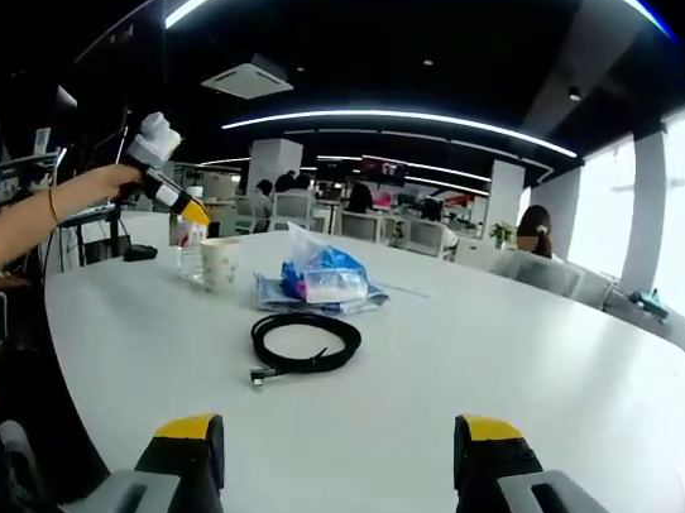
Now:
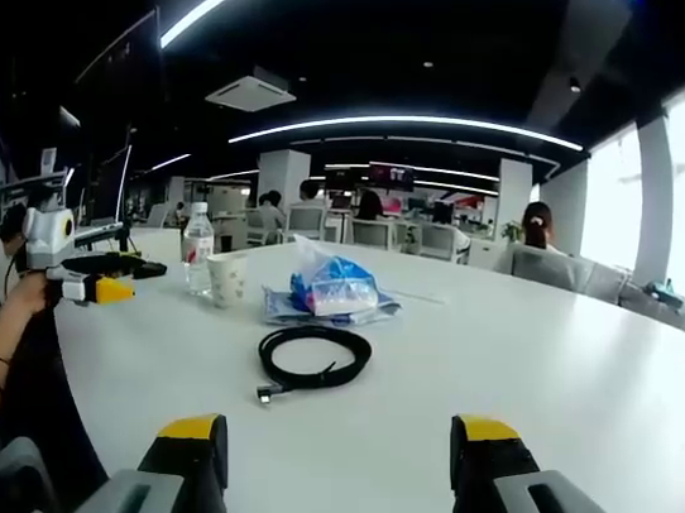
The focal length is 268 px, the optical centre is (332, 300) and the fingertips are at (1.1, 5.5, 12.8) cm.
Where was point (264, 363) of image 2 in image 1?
[256, 347]
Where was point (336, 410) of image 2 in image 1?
[328, 395]
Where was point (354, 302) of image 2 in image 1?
[345, 292]
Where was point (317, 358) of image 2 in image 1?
[309, 343]
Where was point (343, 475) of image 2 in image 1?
[337, 459]
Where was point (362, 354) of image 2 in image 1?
[352, 342]
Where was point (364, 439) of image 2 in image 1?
[356, 424]
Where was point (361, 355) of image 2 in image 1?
[351, 343]
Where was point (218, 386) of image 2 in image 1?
[209, 370]
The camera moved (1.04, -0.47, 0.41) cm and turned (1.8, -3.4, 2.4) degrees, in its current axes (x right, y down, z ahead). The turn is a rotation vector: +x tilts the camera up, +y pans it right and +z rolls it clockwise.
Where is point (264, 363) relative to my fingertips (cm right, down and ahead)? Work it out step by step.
Same point in image 1: (256, 347)
Lens distortion: small
Corrected for the turn = (256, 347) rotated by (-1.8, 3.4, -2.4) degrees = (275, 358)
Shift in x = 275 - 264 = 11 px
Pixels from centre = 275 - 332 = -57 px
Depth = (focal length · move right - pixels from centre · move ahead) / shift = (268 · 1.04 - (-57) · 0.41) / 11 = (278.72 - (-23.37)) / 11 = 302.09 / 11 = 27.5 cm
Right of the camera ≈ -7.3 cm
Down from the camera ≈ 6.8 cm
From the fingertips = (right, down, depth) - fingertips = (-7.3, 6.8, 27.5) - (1.1, 5.5, 12.8) = (-8.4, 1.3, 14.7) cm
Between the fingers? no
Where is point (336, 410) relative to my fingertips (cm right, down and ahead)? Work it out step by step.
Same point in image 1: (328, 395)
Lens distortion: small
Corrected for the turn = (328, 395) rotated by (-1.8, 3.4, -2.4) degrees = (348, 404)
Shift in x = 348 - 336 = 12 px
Pixels from centre = 348 - 332 = 16 px
Depth = (focal length · move right - pixels from centre · move ahead) / shift = (268 · 1.04 - 16 · 0.41) / 12 = (278.72 - 6.56) / 12 = 272.16 / 12 = 22.7 cm
Right of the camera ≈ 0.4 cm
Down from the camera ≈ 9.9 cm
From the fingertips = (right, down, depth) - fingertips = (0.4, 9.9, 22.7) - (1.1, 5.5, 12.8) = (-0.7, 4.4, 9.9) cm
Between the fingers? no
